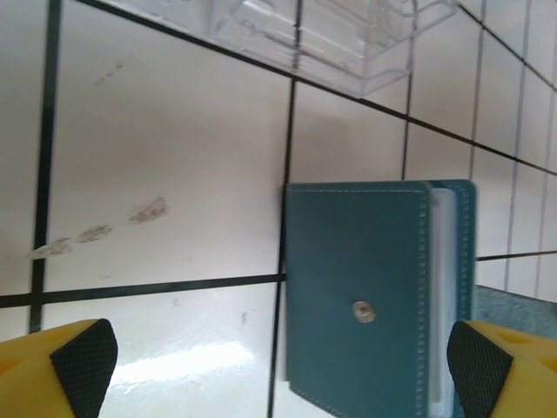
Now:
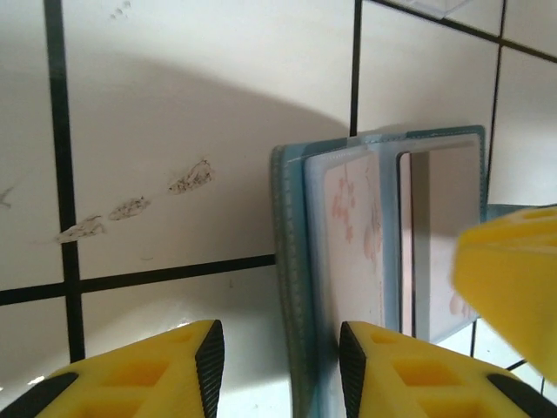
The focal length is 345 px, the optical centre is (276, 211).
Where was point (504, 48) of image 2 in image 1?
[410, 123]
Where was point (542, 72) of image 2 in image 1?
[441, 143]
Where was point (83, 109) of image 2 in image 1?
[64, 151]
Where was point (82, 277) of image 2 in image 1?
[46, 289]
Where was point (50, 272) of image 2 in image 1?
[19, 283]
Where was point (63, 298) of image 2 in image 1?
[28, 307]
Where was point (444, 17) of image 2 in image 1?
[361, 98]
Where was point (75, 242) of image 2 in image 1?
[43, 259]
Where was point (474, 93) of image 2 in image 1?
[387, 156]
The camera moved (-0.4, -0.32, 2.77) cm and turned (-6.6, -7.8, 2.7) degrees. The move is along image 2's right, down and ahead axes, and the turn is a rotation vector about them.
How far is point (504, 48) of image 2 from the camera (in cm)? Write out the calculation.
In image 1: (410, 123)
Lens distortion: small
With the camera's turn undone = (410, 123) rotated by (6.6, 7.8, -2.7) degrees = (468, 63)
Disparity in x = 468 - 504 = -36 px
Pixels from centre = 468 - 276 = 192 px
Depth = (focal length · move right - pixels from centre · move ahead) / disparity = (345 · (-0.4) - 192 · 2.77) / (-36) = (-138 - 531.84) / (-36) = -669.84 / (-36) = 18.6 cm
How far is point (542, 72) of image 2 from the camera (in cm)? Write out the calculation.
In image 1: (441, 143)
Lens distortion: small
With the camera's turn undone = (441, 143) rotated by (6.6, 7.8, -2.7) degrees = (505, 83)
Disparity in x = 505 - 542 = -37 px
Pixels from centre = 505 - 276 = 229 px
Depth = (focal length · move right - pixels from centre · move ahead) / disparity = (345 · (-0.4) - 229 · 2.77) / (-37) = (-138 - 634.33) / (-37) = -772.33 / (-37) = 20.9 cm
